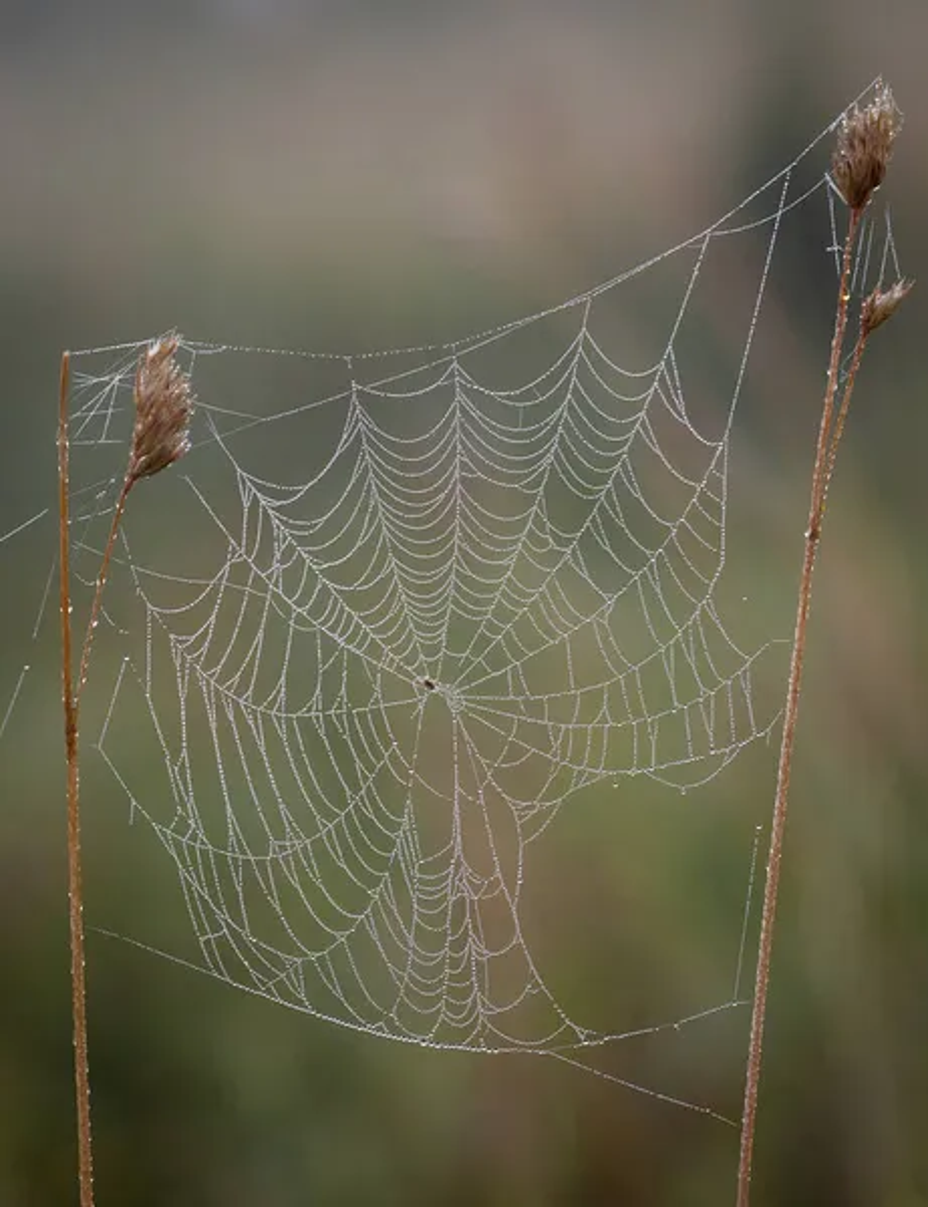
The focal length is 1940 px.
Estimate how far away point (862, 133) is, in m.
0.304
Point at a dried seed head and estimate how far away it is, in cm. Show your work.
Location: (160, 409)
Edges: (149, 475), (172, 332)
Span in the image = √((172 - 149)² + (475 - 332)²) = 145 px
Real span ≈ 2.2 cm
Distance from the camera = focal length · real span / span in the image = 1940 · 2.2 / 145 = 29.4 cm
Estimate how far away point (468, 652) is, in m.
0.444
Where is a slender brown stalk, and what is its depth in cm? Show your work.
Location: (874, 310)
Edges: (737, 1203), (882, 85)
Span in the image = √((882 - 737)² + (1203 - 85)²) = 1127 px
Real span ≈ 17.8 cm
Distance from the camera = focal length · real span / span in the image = 1940 · 17.8 / 1127 = 30.6 cm
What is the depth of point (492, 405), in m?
0.434
